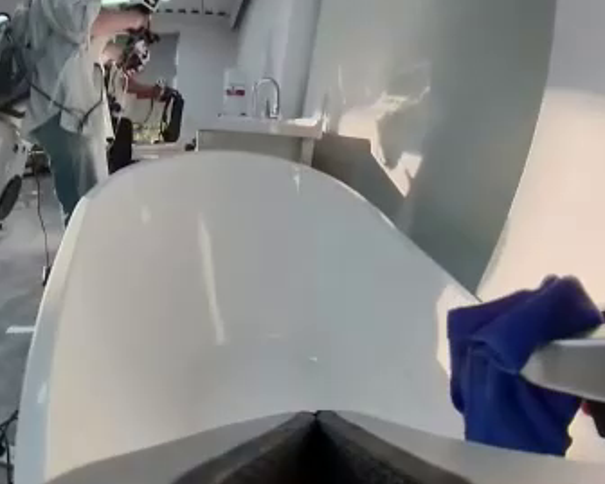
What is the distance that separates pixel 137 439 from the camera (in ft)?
0.86

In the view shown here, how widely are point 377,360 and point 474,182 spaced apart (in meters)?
0.49

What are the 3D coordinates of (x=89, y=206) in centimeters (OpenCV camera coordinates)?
(-45.6, -9.0, 51.0)

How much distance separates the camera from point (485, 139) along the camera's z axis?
1.849 ft

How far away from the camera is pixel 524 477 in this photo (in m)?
0.04

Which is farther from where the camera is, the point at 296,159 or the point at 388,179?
the point at 296,159

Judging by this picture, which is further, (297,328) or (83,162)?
(83,162)

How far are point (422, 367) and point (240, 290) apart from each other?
435 mm

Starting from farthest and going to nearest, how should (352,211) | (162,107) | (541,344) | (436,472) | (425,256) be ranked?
(162,107)
(352,211)
(425,256)
(541,344)
(436,472)

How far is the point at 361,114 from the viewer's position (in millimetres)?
1083

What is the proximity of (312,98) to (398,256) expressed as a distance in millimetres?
1342

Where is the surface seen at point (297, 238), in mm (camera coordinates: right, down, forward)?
(-11, -9, 638)

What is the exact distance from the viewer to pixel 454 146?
25.65 inches

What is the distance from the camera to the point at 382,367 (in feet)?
1.81

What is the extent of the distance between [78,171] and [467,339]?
110.5 centimetres

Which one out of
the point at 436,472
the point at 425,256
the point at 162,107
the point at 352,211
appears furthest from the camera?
the point at 162,107

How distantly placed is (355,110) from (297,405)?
112.6 cm

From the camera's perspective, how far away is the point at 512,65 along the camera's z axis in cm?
47.6

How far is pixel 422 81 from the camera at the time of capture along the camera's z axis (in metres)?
0.76

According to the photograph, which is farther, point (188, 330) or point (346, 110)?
point (346, 110)

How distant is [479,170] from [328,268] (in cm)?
44.0

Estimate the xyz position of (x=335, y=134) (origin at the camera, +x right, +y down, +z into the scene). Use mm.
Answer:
(155, -522, 1282)

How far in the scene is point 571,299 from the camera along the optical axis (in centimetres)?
9.5
